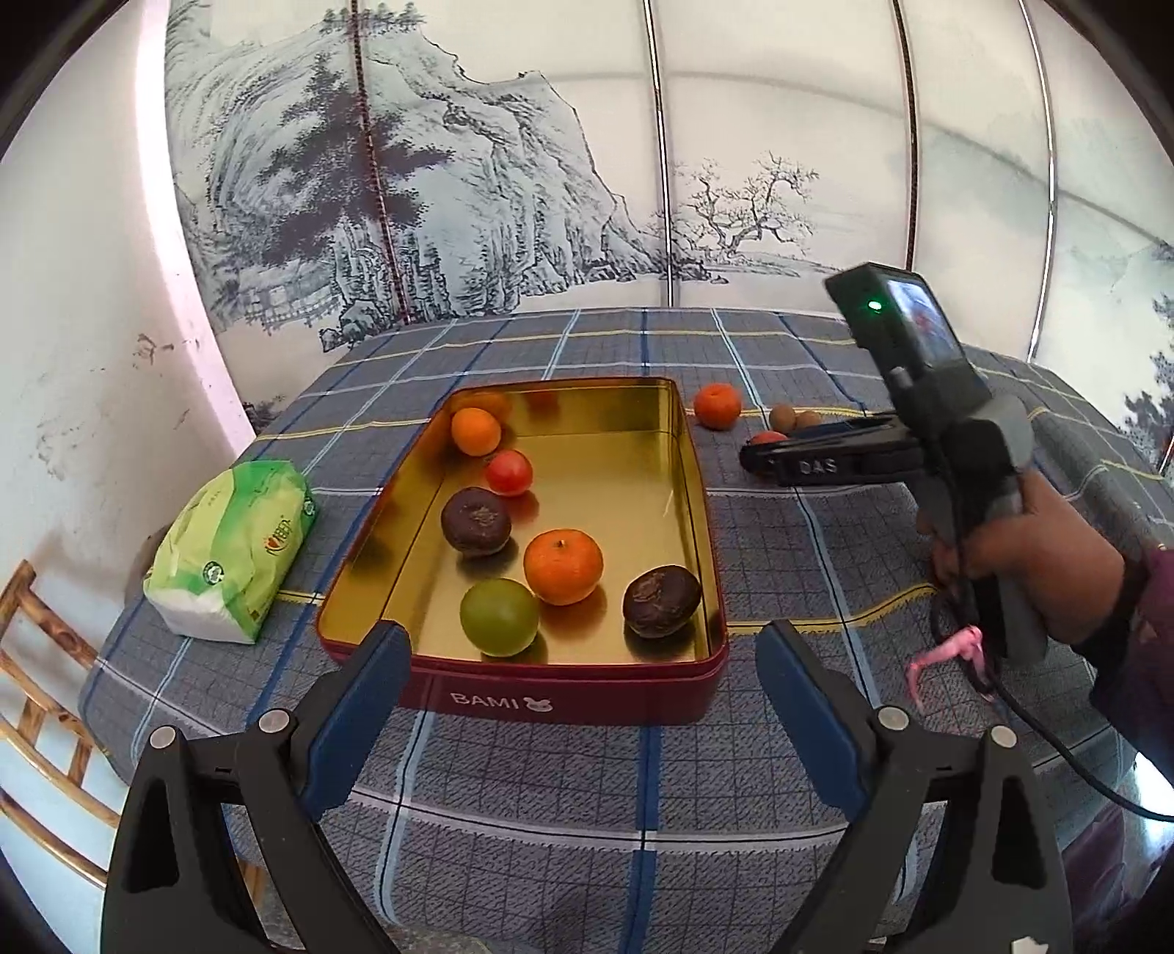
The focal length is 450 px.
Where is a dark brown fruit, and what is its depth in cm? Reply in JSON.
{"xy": [662, 597], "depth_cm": 19.8}
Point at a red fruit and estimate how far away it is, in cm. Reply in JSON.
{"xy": [507, 472], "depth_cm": 29.7}
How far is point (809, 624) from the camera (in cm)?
20.6
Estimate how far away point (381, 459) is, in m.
0.368
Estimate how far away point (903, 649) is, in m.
0.180
